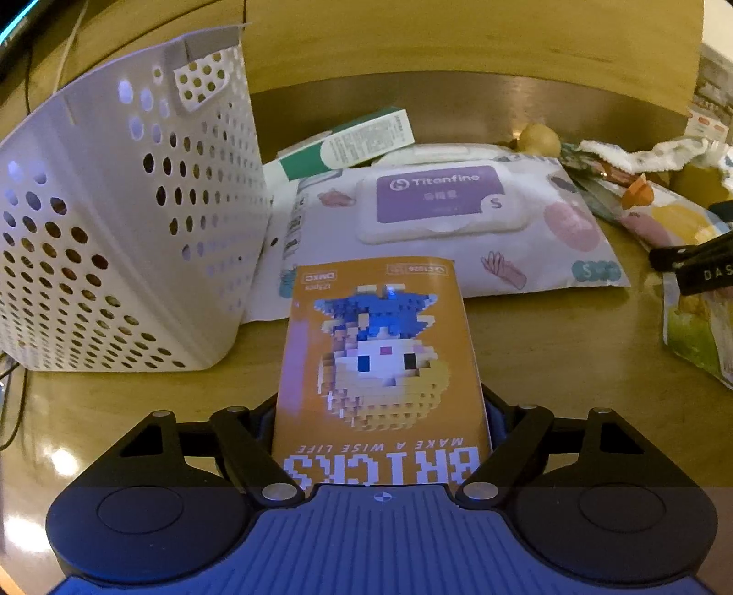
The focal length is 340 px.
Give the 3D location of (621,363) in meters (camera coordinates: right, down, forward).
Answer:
(0.134, 0.029, 0.148)

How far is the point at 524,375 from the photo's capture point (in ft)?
0.503

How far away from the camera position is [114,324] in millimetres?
126

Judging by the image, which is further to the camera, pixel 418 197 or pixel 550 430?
pixel 418 197

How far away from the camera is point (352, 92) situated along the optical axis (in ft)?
0.953

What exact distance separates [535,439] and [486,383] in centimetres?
7.8

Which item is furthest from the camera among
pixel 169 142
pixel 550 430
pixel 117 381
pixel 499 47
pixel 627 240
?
pixel 499 47

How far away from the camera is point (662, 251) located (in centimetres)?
17.0

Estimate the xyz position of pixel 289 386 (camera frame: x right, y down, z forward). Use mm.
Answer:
(-29, 27, 117)

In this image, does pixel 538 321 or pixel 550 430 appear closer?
pixel 550 430

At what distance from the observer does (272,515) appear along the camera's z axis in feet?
0.172

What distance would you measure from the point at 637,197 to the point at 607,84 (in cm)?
18.2

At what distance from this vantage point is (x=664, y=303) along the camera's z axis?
0.539 ft

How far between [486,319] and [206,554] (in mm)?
164

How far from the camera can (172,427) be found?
79 millimetres

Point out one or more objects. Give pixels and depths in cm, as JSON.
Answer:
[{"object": "white perforated basket", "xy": [119, 238], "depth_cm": 9.4}, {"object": "purple lid", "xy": [445, 220], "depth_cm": 18.8}]

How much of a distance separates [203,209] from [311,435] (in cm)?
11.0

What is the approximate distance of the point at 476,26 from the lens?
0.764 feet
